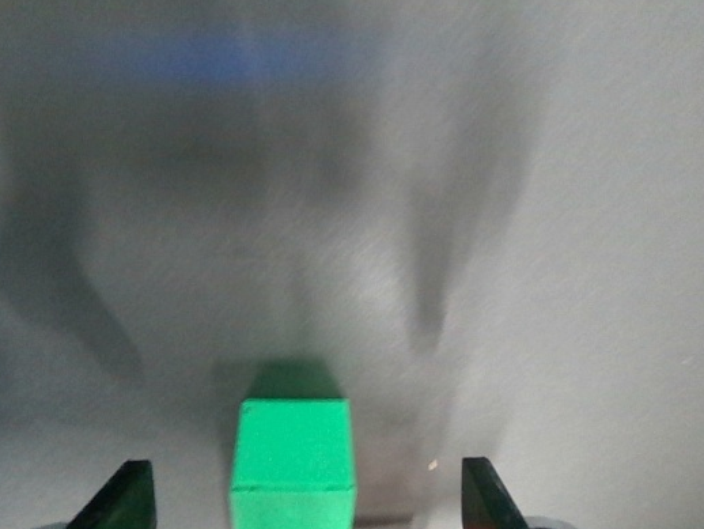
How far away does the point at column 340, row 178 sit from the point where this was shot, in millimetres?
131mm
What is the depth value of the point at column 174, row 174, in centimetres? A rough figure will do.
13cm
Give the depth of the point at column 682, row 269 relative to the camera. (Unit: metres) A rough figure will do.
0.16m
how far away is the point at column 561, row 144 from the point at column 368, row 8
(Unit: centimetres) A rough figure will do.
6cm
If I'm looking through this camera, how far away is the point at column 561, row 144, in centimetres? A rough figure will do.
13cm
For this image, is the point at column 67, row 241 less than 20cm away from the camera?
Yes
